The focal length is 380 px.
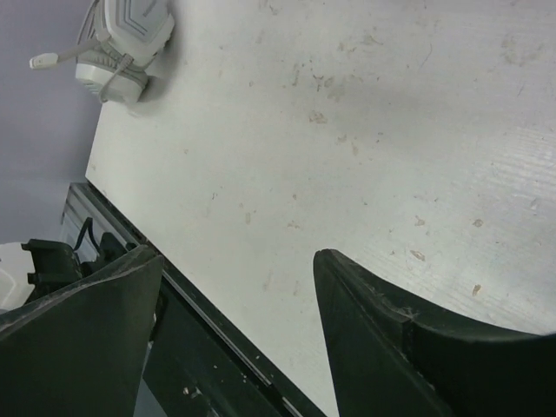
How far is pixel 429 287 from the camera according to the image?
0.274 meters

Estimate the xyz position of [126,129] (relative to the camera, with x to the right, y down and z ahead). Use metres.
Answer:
(-0.244, -0.128, 0.585)

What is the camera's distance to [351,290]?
0.104 meters

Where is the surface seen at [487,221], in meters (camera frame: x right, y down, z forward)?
(0.134, 0.009, 0.254)

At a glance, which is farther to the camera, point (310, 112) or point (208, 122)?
point (208, 122)

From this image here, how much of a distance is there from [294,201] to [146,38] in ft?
0.957

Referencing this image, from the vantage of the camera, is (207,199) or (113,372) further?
(207,199)

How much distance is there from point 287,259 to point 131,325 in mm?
253

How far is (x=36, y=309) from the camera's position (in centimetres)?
7.8

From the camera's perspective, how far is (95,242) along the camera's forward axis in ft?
2.003

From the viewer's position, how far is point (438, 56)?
0.922 ft

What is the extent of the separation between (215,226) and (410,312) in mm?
357

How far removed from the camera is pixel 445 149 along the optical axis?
274 mm

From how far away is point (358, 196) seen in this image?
314mm

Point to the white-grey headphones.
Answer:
(121,43)

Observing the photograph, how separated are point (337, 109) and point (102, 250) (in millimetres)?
449

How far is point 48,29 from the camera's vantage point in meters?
0.572

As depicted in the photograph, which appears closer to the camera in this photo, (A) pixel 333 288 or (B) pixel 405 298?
(B) pixel 405 298
